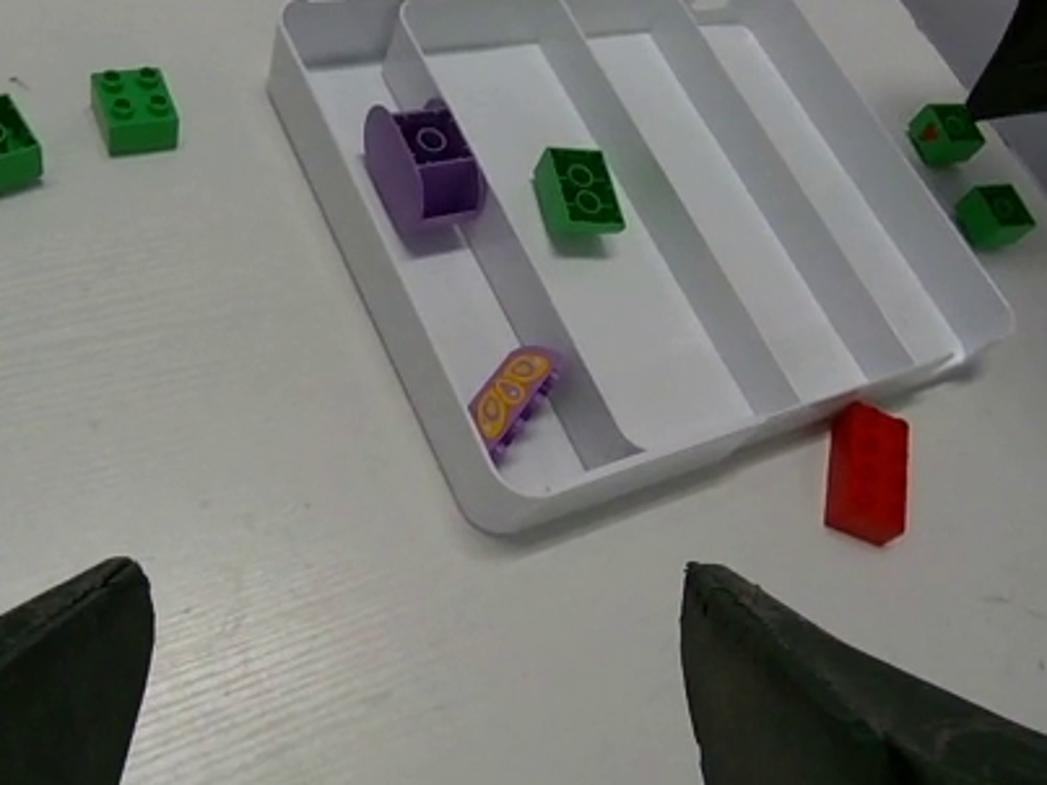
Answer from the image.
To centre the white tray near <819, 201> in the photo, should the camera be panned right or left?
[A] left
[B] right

[B] right

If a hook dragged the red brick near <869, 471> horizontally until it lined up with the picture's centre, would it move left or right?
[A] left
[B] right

[A] left

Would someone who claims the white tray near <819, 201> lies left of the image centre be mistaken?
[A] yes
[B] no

[A] yes

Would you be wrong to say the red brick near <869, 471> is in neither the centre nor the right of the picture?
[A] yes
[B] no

[A] yes

